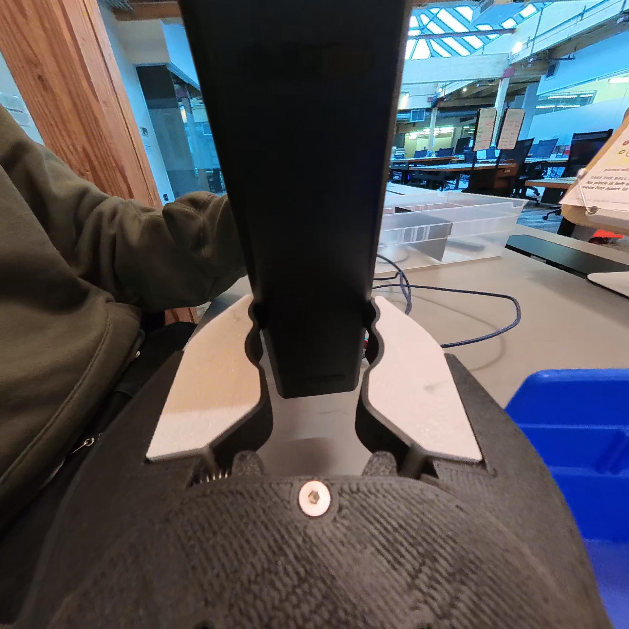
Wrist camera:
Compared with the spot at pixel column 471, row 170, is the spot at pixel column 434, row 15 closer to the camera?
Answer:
No
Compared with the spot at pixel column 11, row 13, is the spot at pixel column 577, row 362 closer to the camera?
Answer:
Yes
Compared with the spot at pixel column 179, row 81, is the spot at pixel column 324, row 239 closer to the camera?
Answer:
Yes
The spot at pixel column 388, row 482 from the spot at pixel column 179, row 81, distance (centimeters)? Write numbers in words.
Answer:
Six hundred eighty-six centimetres
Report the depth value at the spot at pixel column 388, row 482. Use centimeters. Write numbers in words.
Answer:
Five centimetres
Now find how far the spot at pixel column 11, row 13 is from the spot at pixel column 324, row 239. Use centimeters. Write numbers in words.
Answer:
One hundred two centimetres
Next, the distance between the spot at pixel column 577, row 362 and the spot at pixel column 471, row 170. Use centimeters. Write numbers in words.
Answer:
Three hundred thirty-one centimetres
